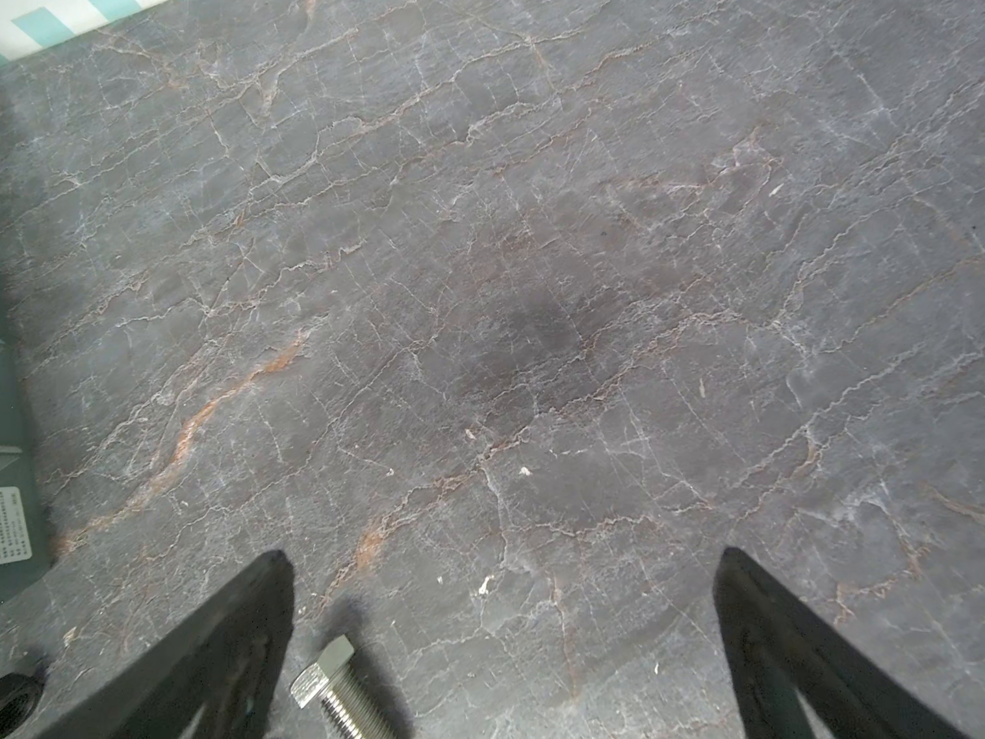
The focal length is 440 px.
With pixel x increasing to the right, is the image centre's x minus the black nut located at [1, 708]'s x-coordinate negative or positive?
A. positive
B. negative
A.
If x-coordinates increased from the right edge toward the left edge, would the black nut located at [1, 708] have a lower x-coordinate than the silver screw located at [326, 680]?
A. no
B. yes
A.
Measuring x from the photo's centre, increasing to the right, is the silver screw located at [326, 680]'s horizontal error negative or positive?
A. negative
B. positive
A.
